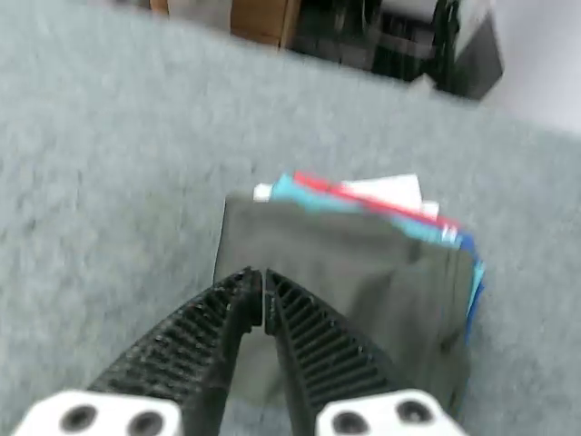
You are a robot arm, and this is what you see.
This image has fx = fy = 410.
Find which of the point at x=78, y=319 and the point at x=114, y=178 lies farther from the camera.
the point at x=114, y=178
How far into the scene is the point at x=141, y=261, counting from the camera in cm?
approximately 34.9 centimeters
Need the camera-distance difference: the point at x=159, y=28 minus the olive shirt at x=354, y=272. Measure in cm.
approximately 17.6 centimeters
Quick one: depth of the point at x=319, y=192 in cm?
approximately 36.0 centimeters
Judging from the image, how far is the point at x=25, y=387 from the olive shirt at x=354, y=272 in cm?
approximately 25.2 centimeters
How far away from the viewer does the point at x=506, y=102 sit in cm?
approximately 108.4 centimeters
What's the camera's distance to the point at x=25, y=387 in cm?
approximately 29.9 centimeters
How far is the point at x=159, y=28 located from the point at x=141, y=261 in cm?
approximately 28.2 centimeters
